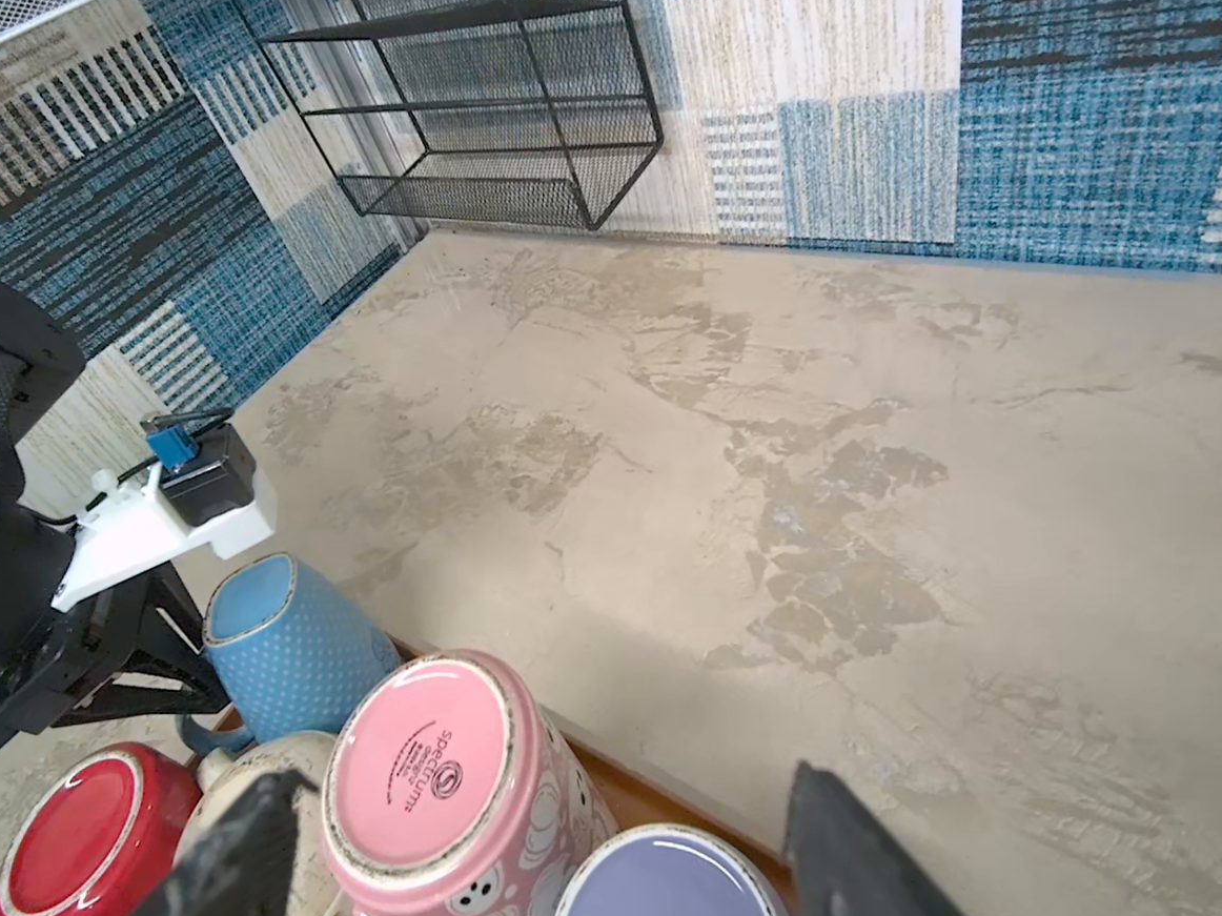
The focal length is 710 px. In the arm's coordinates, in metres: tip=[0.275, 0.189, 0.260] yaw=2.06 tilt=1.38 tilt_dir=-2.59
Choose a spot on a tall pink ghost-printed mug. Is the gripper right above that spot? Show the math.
Tall pink ghost-printed mug: at (469, 819)
Spot straight below the gripper: below the image
Error right in the image ≈ -0.069 m
Error up in the image ≈ 0.063 m
Image right, in the arm's axes = (cos(yaw), sin(yaw)) = (cos(2.06), sin(2.06)) = (-0.470, 0.883)
Image up, in the arm's axes = (-sin(yaw), cos(yaw)) = (-0.883, -0.470)
Move = error right · image right + error up · image up = -0.069 · (-0.470, 0.883) + 0.063 · (-0.883, -0.470) = (-0.023, -0.091) m
New position = tip + move = (0.275, 0.189) + (-0.023, -0.091) = (0.252, 0.098) m
Length of the move = √((-0.023)² + (-0.091)²) = 0.094 m
Lined up (within 0.02 m)? 0.094 ≥ 0.02, so no
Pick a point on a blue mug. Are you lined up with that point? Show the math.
Blue mug: at (301, 656)
Spot straight below the gripper: below the image
Error right in the image ≈ -0.175 m
Error up in the image ≈ 0.161 m
Image right, in the arm's axes = (cos(yaw), sin(yaw)) = (cos(2.06), sin(2.06)) = (-0.470, 0.883)
Image up, in the arm's axes = (-sin(yaw), cos(yaw)) = (-0.883, -0.470)
Move = error right · image right + error up · image up = -0.175 · (-0.470, 0.883) + 0.161 · (-0.883, -0.470) = (-0.060, -0.230) m
New position = tip + move = (0.275, 0.189) + (-0.060, -0.230) = (0.215, -0.041) m
Length of the move = √((-0.060)² + (-0.230)²) = 0.238 m
Lined up (within 0.02 m)? 0.238 ≥ 0.02, so no
